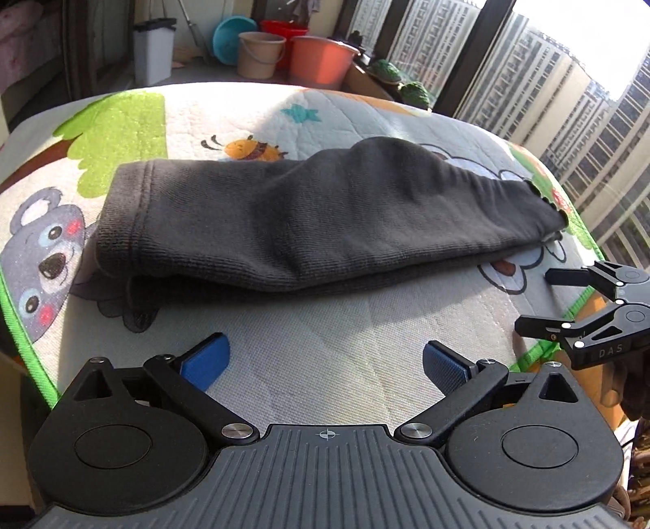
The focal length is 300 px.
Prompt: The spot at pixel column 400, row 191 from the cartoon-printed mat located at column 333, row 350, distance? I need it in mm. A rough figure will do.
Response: 134 mm

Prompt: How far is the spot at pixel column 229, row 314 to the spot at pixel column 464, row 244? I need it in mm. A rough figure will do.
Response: 171 mm

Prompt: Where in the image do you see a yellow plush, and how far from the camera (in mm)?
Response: No yellow plush in view, so I can't say.

